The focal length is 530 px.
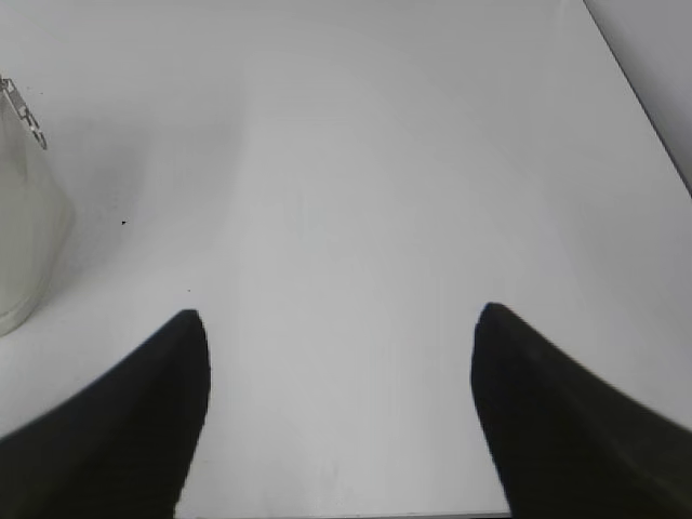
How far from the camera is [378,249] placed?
1.314ft

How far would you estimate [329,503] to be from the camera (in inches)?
11.76

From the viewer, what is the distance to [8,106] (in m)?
0.330

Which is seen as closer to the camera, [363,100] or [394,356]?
[394,356]

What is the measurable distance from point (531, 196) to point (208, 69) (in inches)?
13.05

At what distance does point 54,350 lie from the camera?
354 mm

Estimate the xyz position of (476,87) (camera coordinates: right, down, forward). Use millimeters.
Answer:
(122, -146, 511)

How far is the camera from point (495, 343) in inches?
4.14

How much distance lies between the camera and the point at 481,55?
1.768ft

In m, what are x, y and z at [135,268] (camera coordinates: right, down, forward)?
(-0.156, 0.021, 0.392)

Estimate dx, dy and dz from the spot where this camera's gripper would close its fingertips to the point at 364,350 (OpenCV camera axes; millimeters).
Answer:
(12, 48, 231)

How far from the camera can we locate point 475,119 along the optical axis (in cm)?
48.4

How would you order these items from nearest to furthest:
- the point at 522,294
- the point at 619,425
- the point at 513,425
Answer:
the point at 619,425 → the point at 513,425 → the point at 522,294

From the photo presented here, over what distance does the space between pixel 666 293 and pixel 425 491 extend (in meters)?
0.221

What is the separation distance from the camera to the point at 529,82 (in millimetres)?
513

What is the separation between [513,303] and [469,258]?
45 mm

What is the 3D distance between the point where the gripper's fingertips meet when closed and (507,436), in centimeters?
3.9

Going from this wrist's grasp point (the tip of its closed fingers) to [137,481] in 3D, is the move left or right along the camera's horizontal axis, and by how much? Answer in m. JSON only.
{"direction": "left", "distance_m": 0.032}

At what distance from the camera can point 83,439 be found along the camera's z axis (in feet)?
0.236

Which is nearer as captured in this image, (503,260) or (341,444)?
(341,444)

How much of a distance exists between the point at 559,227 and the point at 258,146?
0.258 m

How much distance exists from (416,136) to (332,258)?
14.9 cm

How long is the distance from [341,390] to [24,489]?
286 mm

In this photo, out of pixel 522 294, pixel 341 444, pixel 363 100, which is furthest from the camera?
pixel 363 100

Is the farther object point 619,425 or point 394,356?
point 394,356

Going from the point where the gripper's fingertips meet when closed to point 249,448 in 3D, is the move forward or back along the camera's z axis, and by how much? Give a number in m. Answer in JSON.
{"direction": "forward", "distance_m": 0.195}

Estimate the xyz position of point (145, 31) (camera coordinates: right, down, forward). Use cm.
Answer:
(-21.5, -22.0, 56.7)
